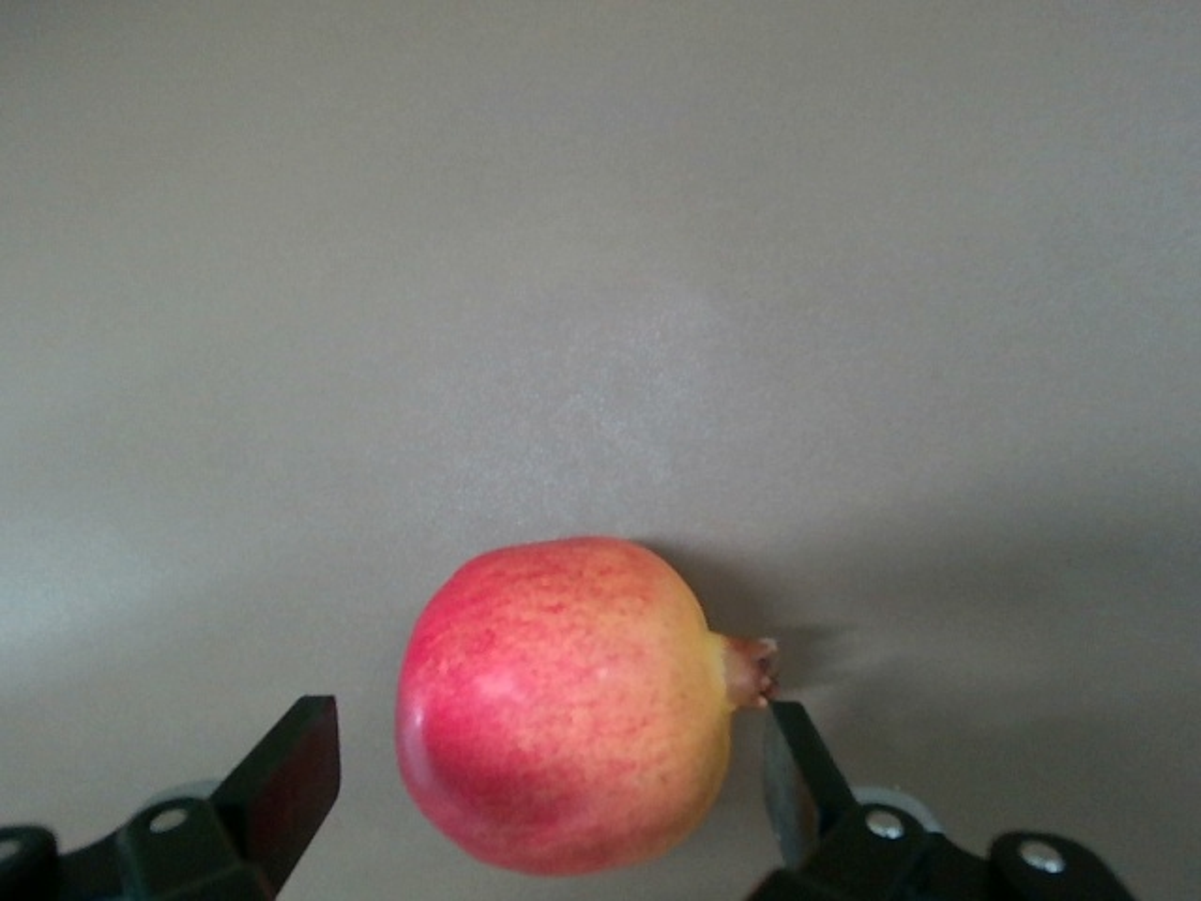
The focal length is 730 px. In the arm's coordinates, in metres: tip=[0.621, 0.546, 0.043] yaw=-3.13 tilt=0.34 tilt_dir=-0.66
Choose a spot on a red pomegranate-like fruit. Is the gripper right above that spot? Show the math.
Red pomegranate-like fruit: pixel (562, 702)
Spot straight below the gripper: (557, 717)
Offset right in the picture ≈ 0.011 m
Offset up in the picture ≈ 0.010 m
Picture right, in the arm's axes = (cos(yaw), sin(yaw)) = (cos(-3.13), sin(-3.13)) = (-1.000, -0.012)
Picture up, in the arm's axes = (-sin(yaw), cos(yaw)) = (0.012, -1.000)
Move = offset right × picture right + offset up × picture up = 0.011 × (-1.000, -0.012) + 0.010 × (0.012, -1.000) = (-0.011, -0.010) m
Goal = tip + move = (0.621, 0.546) + (-0.011, -0.010) = (0.610, 0.536) m
Distance to move = √((-0.011)² + (-0.010)²) = 0.015 m
Lined up (within 0.02 m)? 0.015 < 0.02, so yes
